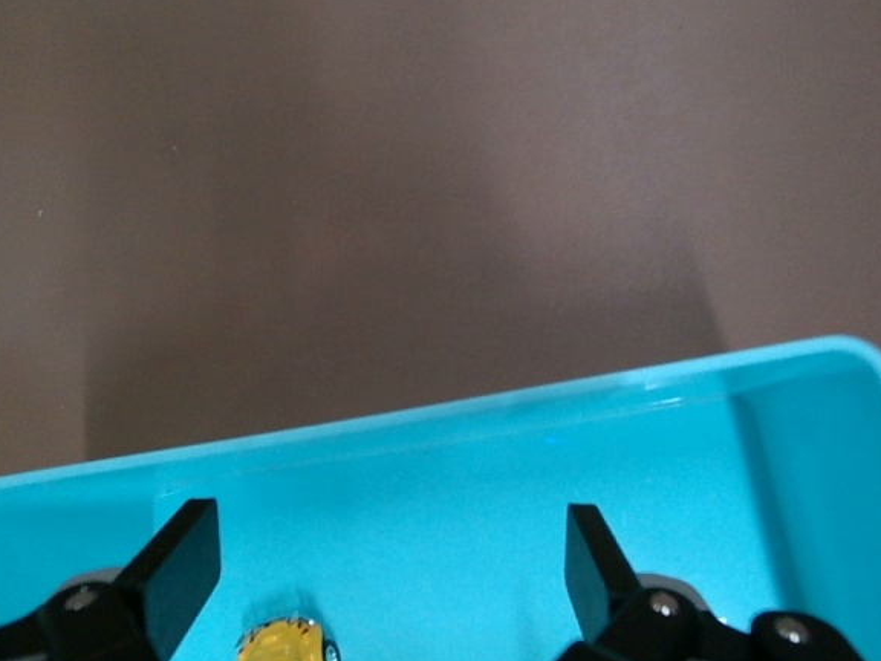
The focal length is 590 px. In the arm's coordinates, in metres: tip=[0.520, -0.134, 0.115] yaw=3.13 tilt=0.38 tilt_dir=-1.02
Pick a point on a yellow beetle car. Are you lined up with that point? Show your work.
Yellow beetle car: pixel (291, 641)
Spot straight below the gripper: (466, 477)
Offset right in the image ≈ -0.077 m
Offset up in the image ≈ -0.069 m
Image right, in the arm's axes = (cos(yaw), sin(yaw)) = (cos(3.13), sin(3.13)) = (-1.000, 0.012)
Image up, in the arm's axes = (-sin(yaw), cos(yaw)) = (-0.012, -1.000)
Move = offset right · image right + offset up · image up = -0.077 · (-1.000, 0.012) + (-0.069) · (-0.012, -1.000) = (0.078, 0.068) m
New position = tip + move = (0.520, -0.134) + (0.078, 0.068) = (0.598, -0.066) m
Length of the move = √(0.078² + 0.068²) = 0.103 m
Lined up (within 0.02 m)? 0.103 ≥ 0.02, so no
